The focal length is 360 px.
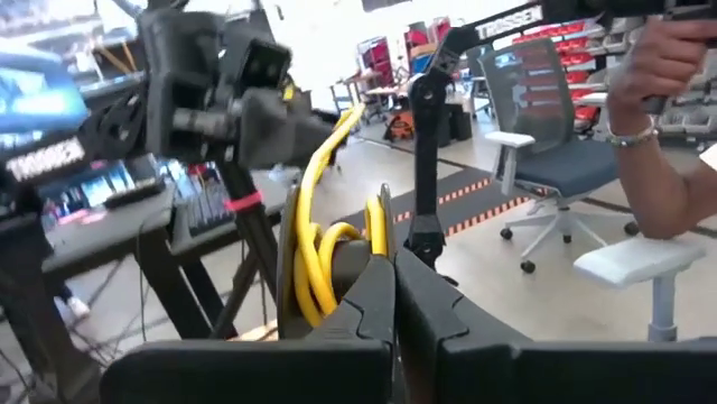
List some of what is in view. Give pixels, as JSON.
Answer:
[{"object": "yellow cord", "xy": [381, 219]}]

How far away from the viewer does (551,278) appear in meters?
1.756

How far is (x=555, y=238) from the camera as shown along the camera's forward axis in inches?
79.59

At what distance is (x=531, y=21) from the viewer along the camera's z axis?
1.570ft

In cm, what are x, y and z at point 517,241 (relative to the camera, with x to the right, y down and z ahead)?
(91.0, 21.2, 211.7)

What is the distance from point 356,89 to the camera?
5.259 m

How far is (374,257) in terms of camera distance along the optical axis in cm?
9.8

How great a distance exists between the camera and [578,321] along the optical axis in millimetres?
1486

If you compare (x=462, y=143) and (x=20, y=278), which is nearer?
(x=20, y=278)

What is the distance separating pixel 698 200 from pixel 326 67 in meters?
5.002

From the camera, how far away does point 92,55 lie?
3.597 m

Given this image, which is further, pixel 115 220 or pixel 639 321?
pixel 639 321

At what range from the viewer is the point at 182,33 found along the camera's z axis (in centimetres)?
31.8

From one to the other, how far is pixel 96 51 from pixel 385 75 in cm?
343.2

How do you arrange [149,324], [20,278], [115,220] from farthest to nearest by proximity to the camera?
[149,324], [115,220], [20,278]

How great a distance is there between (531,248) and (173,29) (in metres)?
1.931

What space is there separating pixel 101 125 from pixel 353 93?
5.156m

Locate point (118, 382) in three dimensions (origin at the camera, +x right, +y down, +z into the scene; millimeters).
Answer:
(-24, 17, 35)
